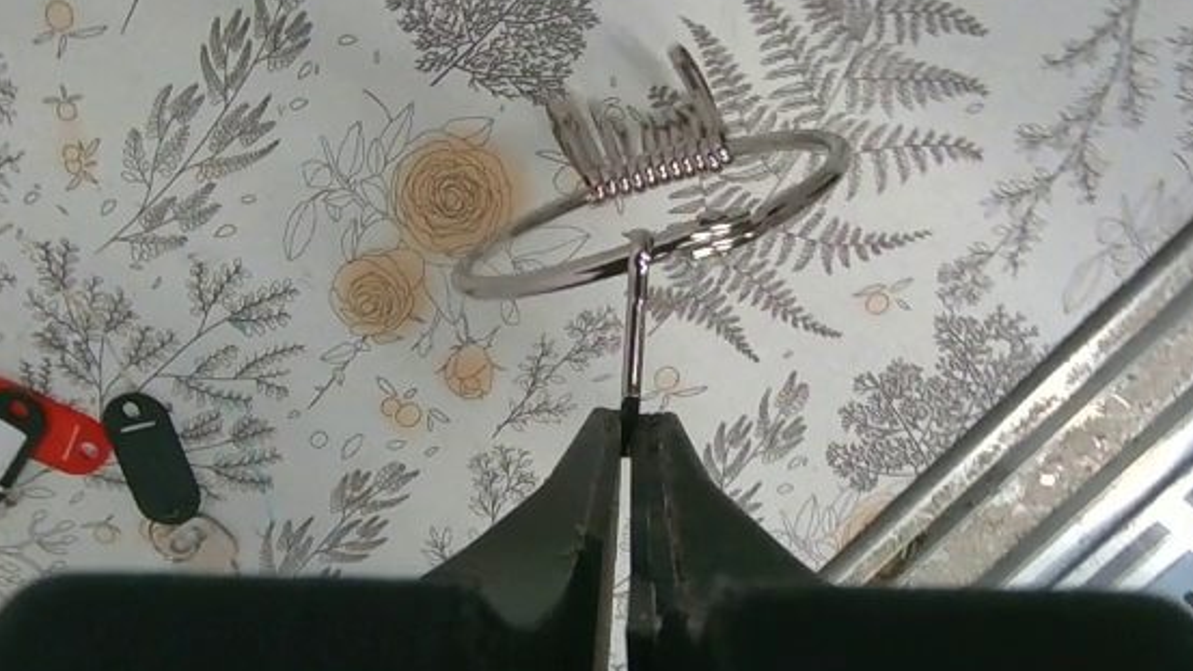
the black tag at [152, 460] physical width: 2.2 centimeters
